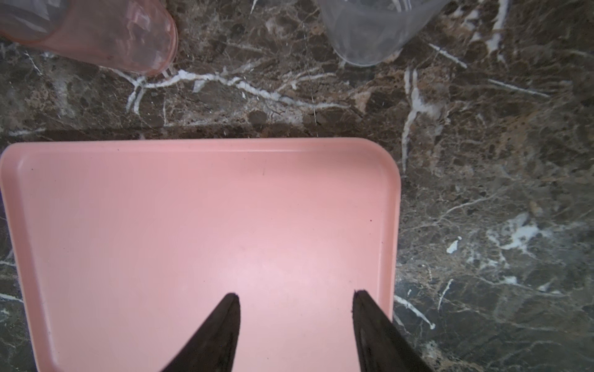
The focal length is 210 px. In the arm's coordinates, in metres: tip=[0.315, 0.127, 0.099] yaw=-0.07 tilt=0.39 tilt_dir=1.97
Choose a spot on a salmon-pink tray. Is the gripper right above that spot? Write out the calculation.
Salmon-pink tray: pixel (147, 226)
Spot straight below the gripper: (312, 234)
Gap right in the picture ~ -0.161 m
Gap up in the picture ~ -0.001 m
Picture right, in the arm's axes = (cos(yaw), sin(yaw)) = (cos(-0.07), sin(-0.07)) = (0.998, -0.070)
Picture up, in the arm's axes = (-sin(yaw), cos(yaw)) = (0.070, 0.998)
Move = gap right * picture right + gap up * picture up = -0.161 * (0.998, -0.070) + (-0.001) * (0.070, 0.998) = (-0.161, 0.010) m
Target = tip + move = (0.315, 0.127) + (-0.161, 0.010) = (0.154, 0.137) m
Distance to move = sqrt((-0.161)**2 + 0.010**2) = 0.161 m
Lined up (within 0.02 m)? 0.161 >= 0.02, so no
